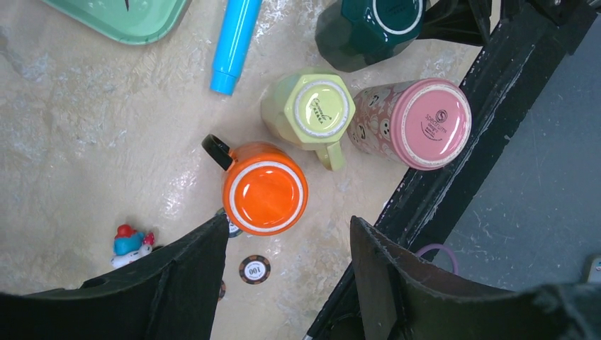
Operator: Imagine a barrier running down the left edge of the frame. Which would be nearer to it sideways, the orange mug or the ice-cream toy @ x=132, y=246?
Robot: the ice-cream toy
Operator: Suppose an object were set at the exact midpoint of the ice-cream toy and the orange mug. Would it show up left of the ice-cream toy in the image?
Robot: no
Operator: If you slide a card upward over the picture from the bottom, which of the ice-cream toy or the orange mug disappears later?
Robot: the orange mug
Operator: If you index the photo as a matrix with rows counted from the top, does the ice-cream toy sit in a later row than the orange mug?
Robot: yes
